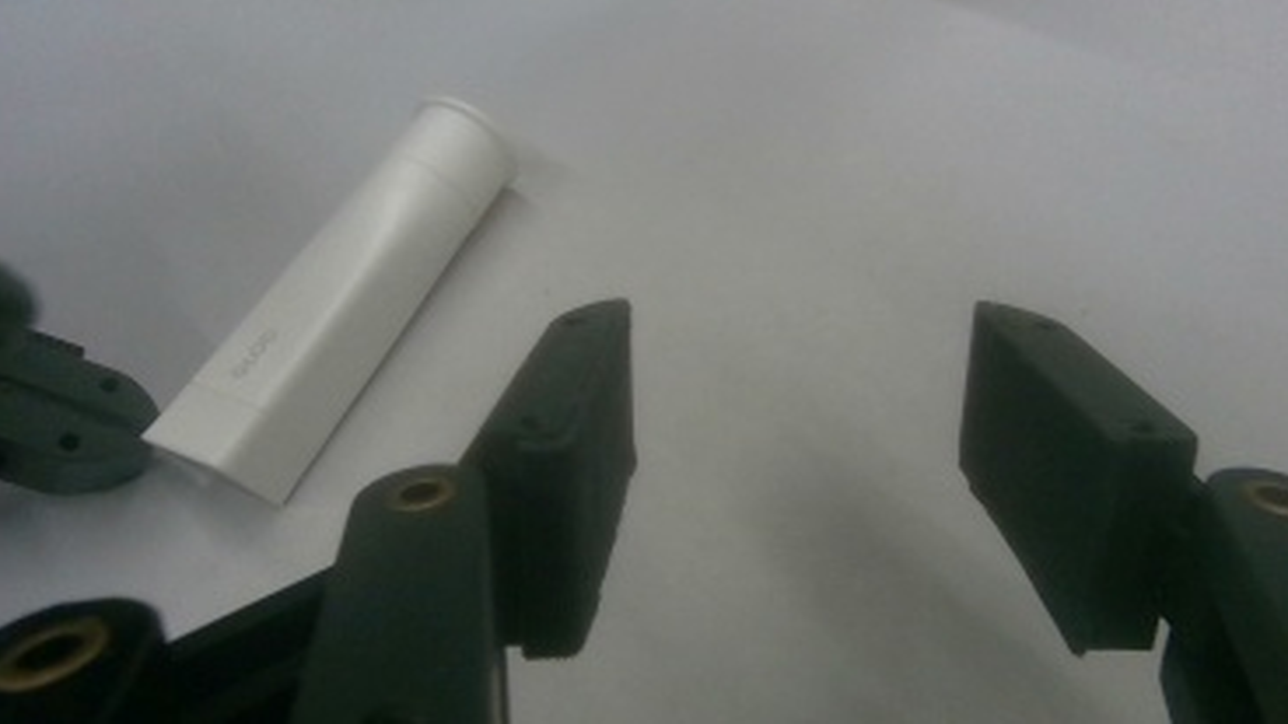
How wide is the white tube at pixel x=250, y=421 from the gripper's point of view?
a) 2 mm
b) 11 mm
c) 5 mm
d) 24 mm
d)
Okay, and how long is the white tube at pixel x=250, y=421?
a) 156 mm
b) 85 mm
b)
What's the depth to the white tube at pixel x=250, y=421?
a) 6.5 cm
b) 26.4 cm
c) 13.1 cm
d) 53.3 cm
c)
